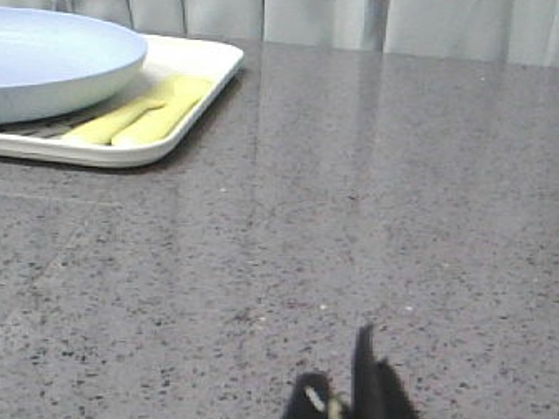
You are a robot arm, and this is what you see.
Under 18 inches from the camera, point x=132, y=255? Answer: Yes
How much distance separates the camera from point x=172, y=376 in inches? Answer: Approximately 10.9 inches
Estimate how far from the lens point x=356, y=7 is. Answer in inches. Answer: Approximately 29.3 inches
